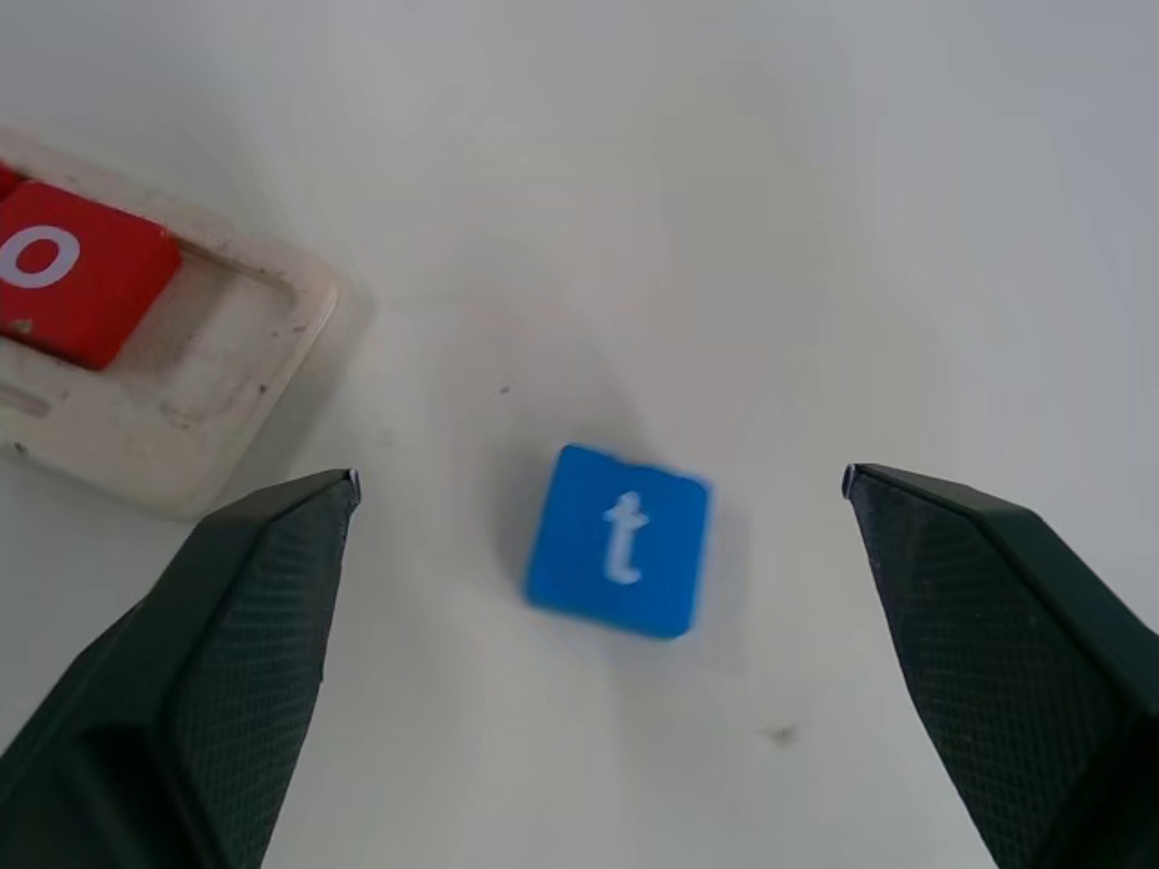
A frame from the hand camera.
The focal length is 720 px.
breadth of the blue block at <622, 525>:
30 millimeters.
